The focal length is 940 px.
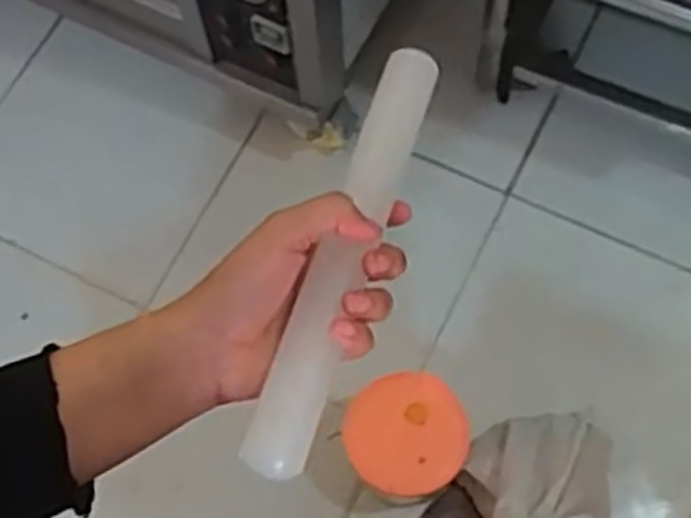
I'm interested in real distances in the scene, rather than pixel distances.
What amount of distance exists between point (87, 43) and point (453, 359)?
757 millimetres

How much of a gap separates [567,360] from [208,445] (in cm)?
53.5

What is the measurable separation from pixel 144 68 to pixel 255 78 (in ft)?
0.651

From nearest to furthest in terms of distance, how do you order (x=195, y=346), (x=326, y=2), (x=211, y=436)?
(x=195, y=346)
(x=326, y=2)
(x=211, y=436)

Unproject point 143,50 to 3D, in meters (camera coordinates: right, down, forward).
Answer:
(-0.306, -0.315, 1.417)

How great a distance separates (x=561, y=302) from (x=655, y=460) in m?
0.259

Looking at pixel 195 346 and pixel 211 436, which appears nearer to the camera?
pixel 195 346

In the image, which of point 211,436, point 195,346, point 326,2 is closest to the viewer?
point 195,346

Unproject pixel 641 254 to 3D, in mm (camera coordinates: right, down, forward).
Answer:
(447, -7, 1428)

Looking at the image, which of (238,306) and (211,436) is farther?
(211,436)

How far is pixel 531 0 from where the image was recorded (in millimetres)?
1284

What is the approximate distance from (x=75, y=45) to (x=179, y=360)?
1.207m

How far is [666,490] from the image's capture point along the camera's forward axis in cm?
130.6

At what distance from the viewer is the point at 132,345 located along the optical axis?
1.269ft

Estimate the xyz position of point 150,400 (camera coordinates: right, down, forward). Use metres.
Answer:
(-0.081, 0.059, 0.388)

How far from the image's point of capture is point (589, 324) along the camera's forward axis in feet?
4.587

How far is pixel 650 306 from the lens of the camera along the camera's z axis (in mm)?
1404

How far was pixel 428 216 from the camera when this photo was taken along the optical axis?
1421mm

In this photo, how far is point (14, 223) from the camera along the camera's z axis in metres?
1.485

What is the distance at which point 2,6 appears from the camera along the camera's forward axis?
4.860 feet

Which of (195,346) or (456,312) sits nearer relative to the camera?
(195,346)

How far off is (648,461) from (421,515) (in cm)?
33.2

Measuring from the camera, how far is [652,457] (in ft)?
4.354
